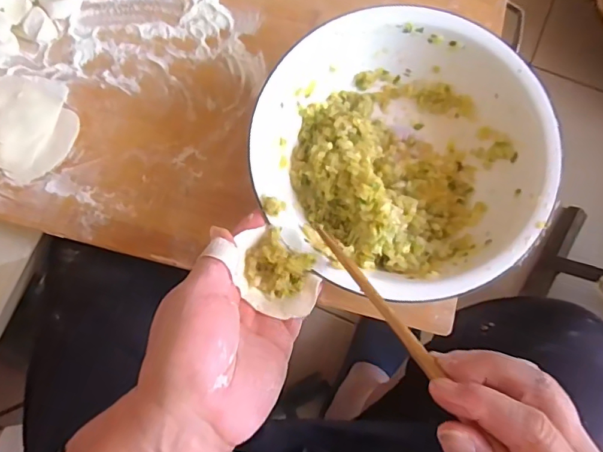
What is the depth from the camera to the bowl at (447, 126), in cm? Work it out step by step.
Edges: (247, 153), (561, 153)
True size parallel to the image plane ≈ 25.6 cm
Size in the image = 561 − 247 = 314 px
Focal length ≈ 480 px
Distance = focal length × true size ÷ size in the image = 480 × 25.6 ÷ 314 = 39.1 cm
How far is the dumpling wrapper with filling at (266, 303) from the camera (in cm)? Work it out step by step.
Edges: (234, 238), (310, 313)
True size parallel to the image plane ≈ 7.4 cm
Size in the image = √((310 − 234)² + (313 − 238)²) = 107 px
Distance = focal length × true size ÷ size in the image = 480 × 7.4 ÷ 107 = 33.2 cm
